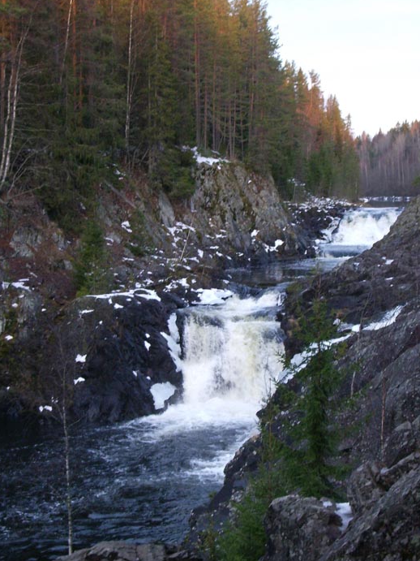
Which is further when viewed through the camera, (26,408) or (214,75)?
(214,75)

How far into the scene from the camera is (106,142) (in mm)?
35938

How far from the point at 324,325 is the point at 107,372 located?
1419 cm

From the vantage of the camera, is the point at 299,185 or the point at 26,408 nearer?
the point at 26,408

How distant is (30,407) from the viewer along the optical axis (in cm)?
1992

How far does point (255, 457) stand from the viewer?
1269 cm

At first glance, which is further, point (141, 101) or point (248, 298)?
point (141, 101)

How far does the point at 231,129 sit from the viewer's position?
49.0 m

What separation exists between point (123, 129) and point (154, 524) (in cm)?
3042

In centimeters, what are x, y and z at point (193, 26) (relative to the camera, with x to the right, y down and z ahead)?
(-131, -2011, 4465)

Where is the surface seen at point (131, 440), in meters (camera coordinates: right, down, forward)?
(-2.51, 5.13, 18.13)

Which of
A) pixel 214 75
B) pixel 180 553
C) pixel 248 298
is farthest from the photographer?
pixel 214 75

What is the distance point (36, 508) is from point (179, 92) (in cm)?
3574

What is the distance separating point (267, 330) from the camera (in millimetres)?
23269

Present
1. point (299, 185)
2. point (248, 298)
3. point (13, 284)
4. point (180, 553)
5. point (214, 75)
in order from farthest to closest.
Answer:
point (299, 185), point (214, 75), point (248, 298), point (13, 284), point (180, 553)

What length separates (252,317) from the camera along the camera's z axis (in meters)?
24.4

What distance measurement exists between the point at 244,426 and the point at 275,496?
1103 cm

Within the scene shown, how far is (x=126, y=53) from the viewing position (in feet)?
129

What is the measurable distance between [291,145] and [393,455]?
196ft

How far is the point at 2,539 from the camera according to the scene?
12719 millimetres

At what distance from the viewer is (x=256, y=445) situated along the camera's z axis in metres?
12.9

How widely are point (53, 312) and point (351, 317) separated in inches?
459

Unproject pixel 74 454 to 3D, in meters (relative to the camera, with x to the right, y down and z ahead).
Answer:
(-4.11, 5.25, 17.09)
